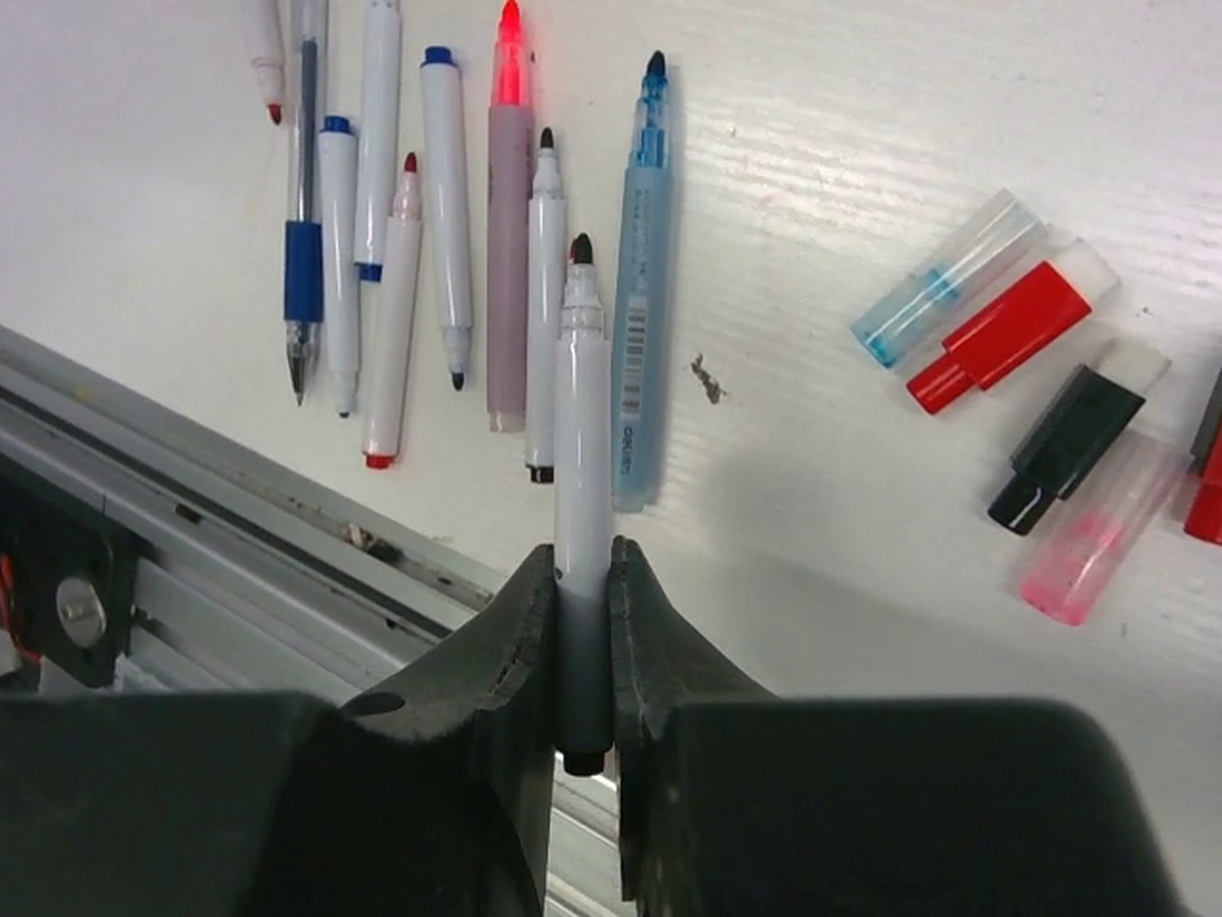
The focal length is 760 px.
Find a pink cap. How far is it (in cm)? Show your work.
Location: (1138, 472)
Edges: (1043, 611), (1158, 442)
Apparent size = √((1158 − 1043)² + (611 − 442)²) = 204 px
True size ≈ 3.8 cm
Depth = focal length × true size ÷ apparent size = 760 × 3.8 ÷ 204 = 14.2 cm
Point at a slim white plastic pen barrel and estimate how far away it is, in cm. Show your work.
Location: (396, 295)
Edges: (378, 469), (410, 154)
Apparent size = √((410 − 378)² + (469 − 154)²) = 317 px
True size ≈ 8.8 cm
Depth = focal length × true size ÷ apparent size = 760 × 8.8 ÷ 317 = 21.1 cm
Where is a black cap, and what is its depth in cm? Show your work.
Location: (1024, 501)
Edges: (1004, 526), (1037, 484)
Apparent size = √((1037 − 1004)² + (526 − 484)²) = 53 px
True size ≈ 1.0 cm
Depth = focal length × true size ÷ apparent size = 760 × 1.0 ÷ 53 = 14.3 cm
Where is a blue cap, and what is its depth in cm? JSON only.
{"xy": [434, 56], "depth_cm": 19.2}
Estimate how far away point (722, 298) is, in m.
0.175
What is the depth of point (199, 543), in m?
0.279
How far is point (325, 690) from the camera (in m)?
0.255
